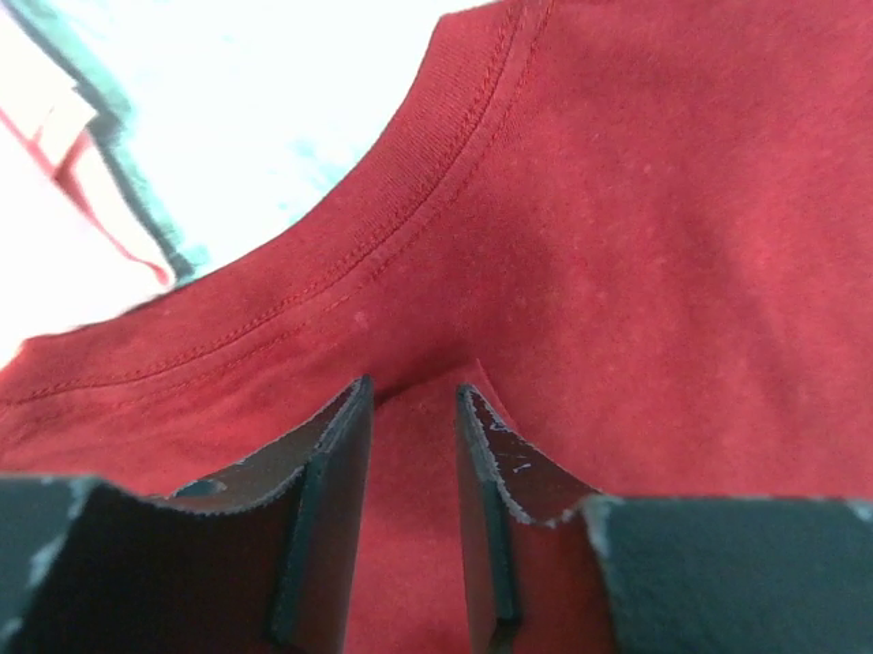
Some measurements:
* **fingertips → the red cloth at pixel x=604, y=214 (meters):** 0.073
